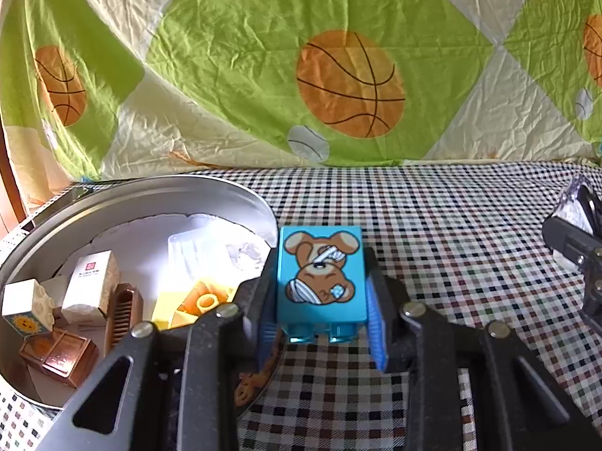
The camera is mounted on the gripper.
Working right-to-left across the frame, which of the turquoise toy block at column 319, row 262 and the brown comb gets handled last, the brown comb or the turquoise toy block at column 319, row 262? the brown comb
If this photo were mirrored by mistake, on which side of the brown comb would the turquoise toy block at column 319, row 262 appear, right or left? left
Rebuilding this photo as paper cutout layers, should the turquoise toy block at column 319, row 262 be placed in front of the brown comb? yes
